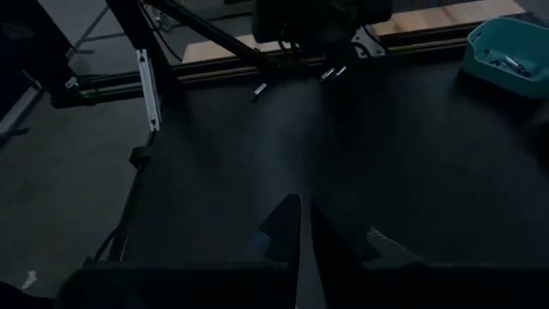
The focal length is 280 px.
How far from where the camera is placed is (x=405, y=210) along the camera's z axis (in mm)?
363

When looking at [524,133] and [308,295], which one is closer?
[308,295]

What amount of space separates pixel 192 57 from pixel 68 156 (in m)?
1.566

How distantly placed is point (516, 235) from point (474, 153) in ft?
0.401

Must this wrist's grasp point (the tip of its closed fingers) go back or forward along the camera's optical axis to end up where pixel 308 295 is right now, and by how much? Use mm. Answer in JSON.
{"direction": "forward", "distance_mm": 211}

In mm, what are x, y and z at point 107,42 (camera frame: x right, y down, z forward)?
(-1587, -1056, 2590)

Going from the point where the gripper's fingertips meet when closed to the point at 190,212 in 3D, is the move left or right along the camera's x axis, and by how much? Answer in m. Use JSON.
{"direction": "left", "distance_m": 0.136}

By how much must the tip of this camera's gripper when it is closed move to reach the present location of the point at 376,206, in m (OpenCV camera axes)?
(0.123, 0.050, 0.263)

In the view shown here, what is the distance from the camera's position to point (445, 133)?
426 mm

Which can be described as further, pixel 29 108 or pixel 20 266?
pixel 29 108

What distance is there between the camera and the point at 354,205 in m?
0.377

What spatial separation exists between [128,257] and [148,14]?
1.348ft

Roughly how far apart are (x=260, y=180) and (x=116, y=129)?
69.37 inches

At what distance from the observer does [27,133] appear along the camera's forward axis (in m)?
1.938

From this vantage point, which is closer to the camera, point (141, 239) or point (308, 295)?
point (308, 295)

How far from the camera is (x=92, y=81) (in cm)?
64.2

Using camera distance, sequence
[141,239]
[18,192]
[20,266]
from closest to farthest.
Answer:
[141,239]
[20,266]
[18,192]

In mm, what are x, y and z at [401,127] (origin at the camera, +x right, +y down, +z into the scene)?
(200, -44, 445)

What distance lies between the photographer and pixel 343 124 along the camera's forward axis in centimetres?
46.7

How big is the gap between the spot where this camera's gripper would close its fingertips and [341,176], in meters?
0.311

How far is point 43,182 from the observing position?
64.34 inches

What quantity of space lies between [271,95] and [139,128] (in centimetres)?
154.2

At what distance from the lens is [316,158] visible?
434 mm

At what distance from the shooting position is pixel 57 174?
5.435 ft

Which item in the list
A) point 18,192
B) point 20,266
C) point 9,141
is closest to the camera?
point 20,266

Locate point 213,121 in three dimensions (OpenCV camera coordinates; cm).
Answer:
(-11.8, -6.2, 51.8)

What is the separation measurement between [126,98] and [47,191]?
4.692 ft
